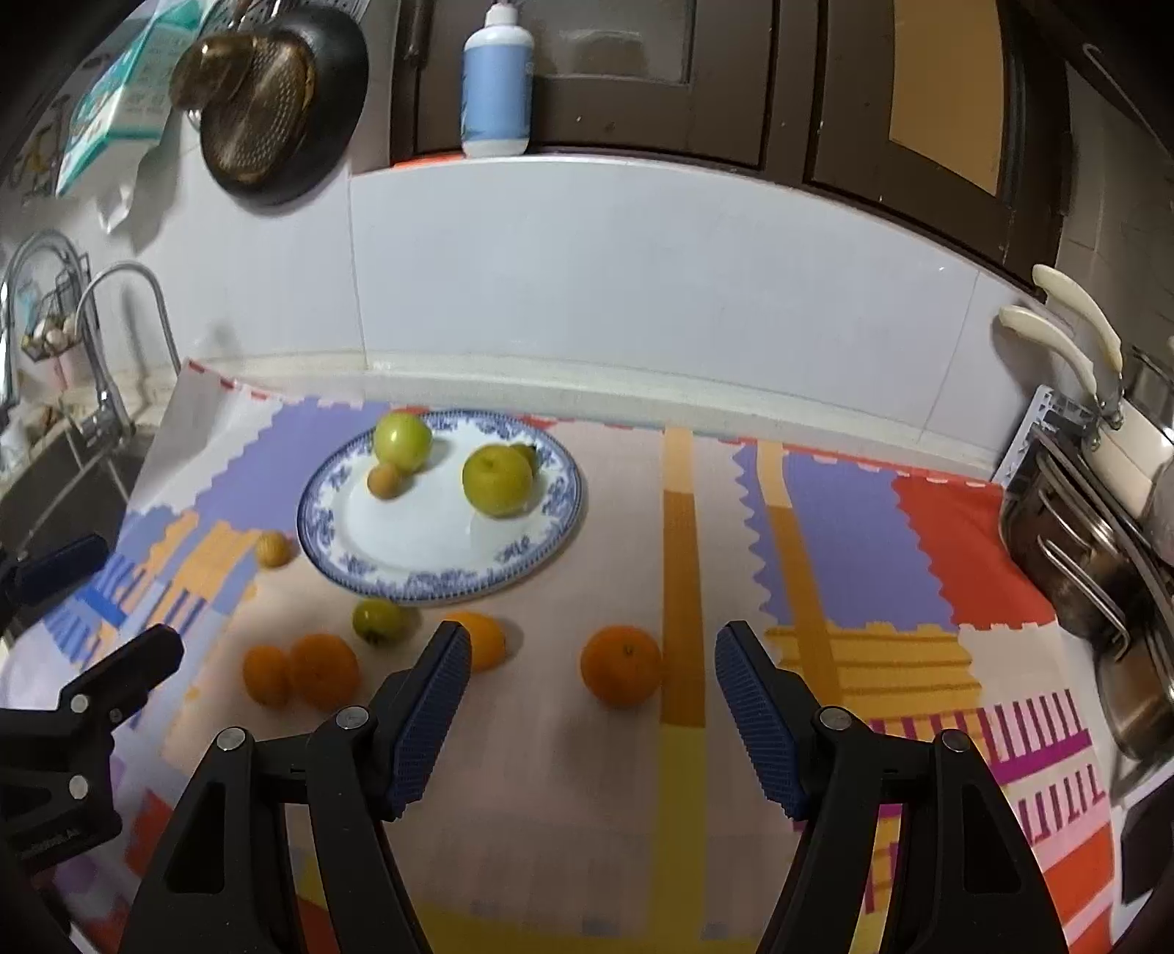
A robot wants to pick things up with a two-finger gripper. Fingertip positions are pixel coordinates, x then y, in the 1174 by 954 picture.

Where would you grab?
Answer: [[560, 661], [677, 689]]

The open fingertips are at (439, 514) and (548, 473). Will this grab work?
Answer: Yes

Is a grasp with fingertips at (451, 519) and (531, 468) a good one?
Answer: Yes

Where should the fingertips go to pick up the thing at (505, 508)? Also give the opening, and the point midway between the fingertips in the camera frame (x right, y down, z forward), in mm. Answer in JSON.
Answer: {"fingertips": [[443, 518], [544, 471]], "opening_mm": 85, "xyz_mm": [-68, -8, 312]}

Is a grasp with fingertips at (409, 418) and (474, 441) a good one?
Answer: No

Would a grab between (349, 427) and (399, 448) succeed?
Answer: No

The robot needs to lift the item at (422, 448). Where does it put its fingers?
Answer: [[362, 447], [441, 466]]

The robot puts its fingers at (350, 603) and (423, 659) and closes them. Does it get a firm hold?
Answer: Yes

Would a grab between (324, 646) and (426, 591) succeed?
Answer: No

